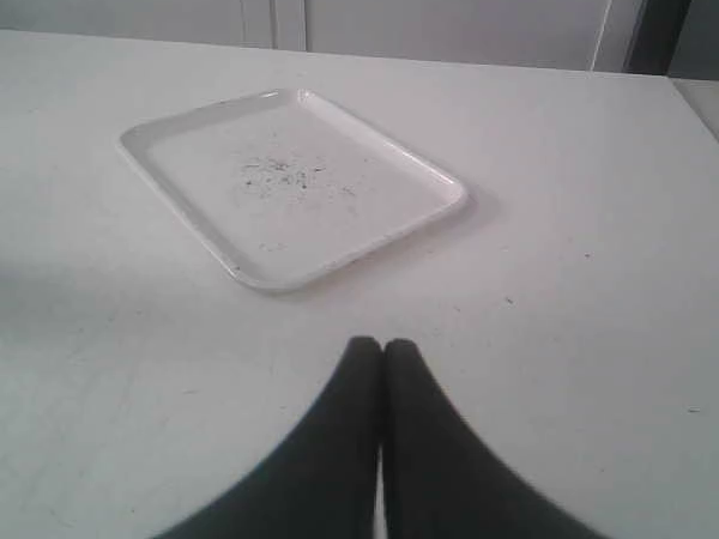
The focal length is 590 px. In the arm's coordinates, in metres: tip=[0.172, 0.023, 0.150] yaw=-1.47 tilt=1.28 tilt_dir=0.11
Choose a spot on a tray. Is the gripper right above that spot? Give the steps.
Tray: pixel (157, 155)
Spot straight below the gripper: below the image
Gap right in the image: about -0.186 m
Gap up in the image: about 0.356 m
Image right, in the arm's axes = (cos(yaw), sin(yaw)) = (cos(-1.47), sin(-1.47)) = (0.101, -0.995)
Image up, in the arm's axes = (-sin(yaw), cos(yaw)) = (0.995, 0.101)
Move = gap right * image right + gap up * image up = -0.186 * (0.101, -0.995) + 0.356 * (0.995, 0.101) = (0.335, 0.221) m
Goal = tip + move = (0.172, 0.023) + (0.335, 0.221) = (0.507, 0.244) m
Length of the move = sqrt(0.335^2 + 0.221^2) = 0.401 m
Lined up (within 0.02 m)? 0.401 >= 0.02, so no
